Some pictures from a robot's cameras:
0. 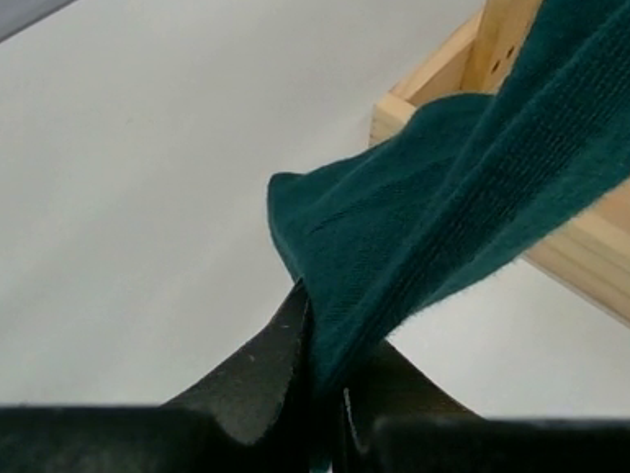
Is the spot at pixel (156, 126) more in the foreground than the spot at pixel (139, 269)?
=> No.
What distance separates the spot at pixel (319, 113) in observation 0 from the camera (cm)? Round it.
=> Approx. 46 cm.
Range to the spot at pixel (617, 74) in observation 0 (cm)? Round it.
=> Approx. 8 cm.
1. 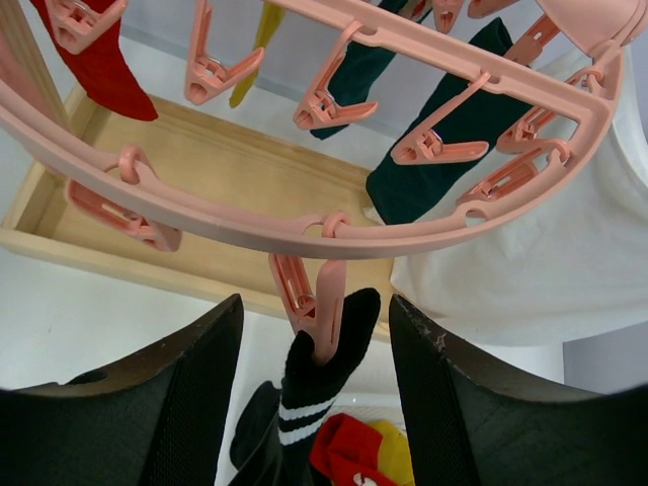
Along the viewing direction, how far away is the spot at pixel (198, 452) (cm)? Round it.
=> Approx. 9 cm.
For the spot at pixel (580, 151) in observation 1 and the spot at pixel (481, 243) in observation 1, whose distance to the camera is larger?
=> The spot at pixel (481, 243) in observation 1.
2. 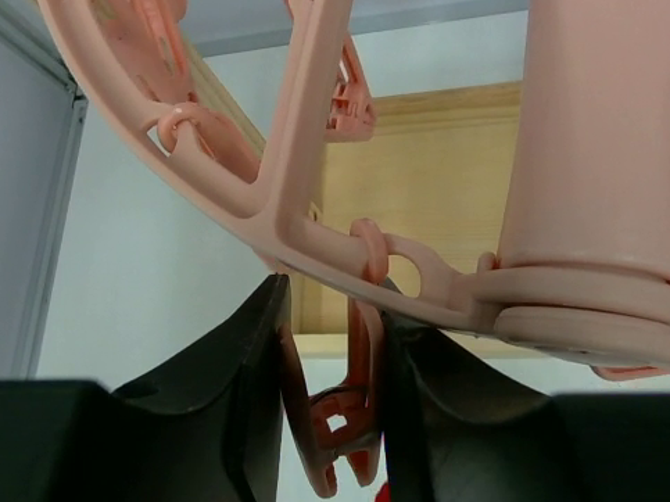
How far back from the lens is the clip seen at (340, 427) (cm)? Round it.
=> Approx. 12 cm.
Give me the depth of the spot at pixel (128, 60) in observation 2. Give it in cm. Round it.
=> Approx. 11 cm.
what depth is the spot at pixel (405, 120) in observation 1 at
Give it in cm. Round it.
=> Approx. 69 cm.
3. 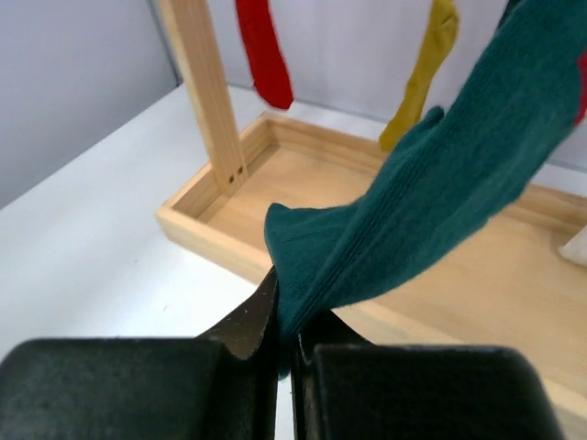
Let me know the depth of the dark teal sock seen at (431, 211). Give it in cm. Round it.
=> Approx. 8 cm.
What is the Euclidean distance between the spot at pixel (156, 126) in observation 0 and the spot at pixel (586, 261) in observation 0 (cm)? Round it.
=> Approx. 29 cm.
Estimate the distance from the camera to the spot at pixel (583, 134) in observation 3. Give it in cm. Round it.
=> Approx. 47 cm.
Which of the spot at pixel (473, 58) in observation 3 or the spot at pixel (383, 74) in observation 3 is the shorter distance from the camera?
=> The spot at pixel (473, 58) in observation 3.
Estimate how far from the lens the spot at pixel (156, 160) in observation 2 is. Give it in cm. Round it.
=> Approx. 10 cm.
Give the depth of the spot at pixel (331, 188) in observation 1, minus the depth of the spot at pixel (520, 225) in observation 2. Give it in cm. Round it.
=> 53 cm.
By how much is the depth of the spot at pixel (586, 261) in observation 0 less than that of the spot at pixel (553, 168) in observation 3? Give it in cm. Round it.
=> 13 cm.
